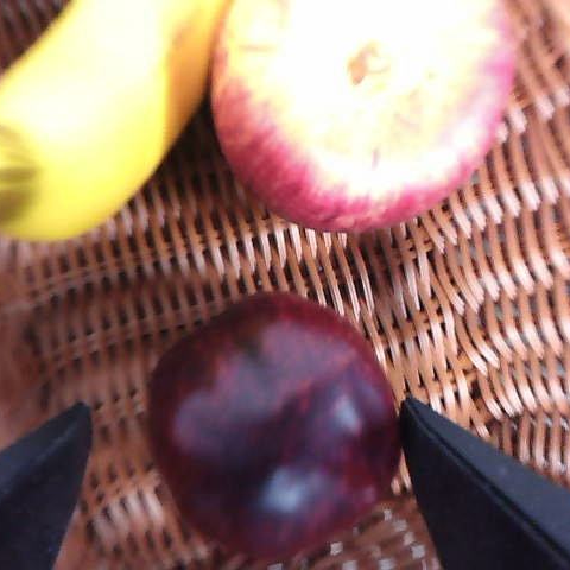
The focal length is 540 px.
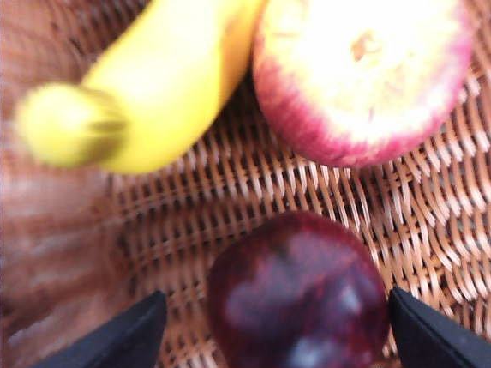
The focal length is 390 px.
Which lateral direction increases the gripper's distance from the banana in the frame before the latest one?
right

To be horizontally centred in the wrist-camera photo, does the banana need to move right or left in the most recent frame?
right

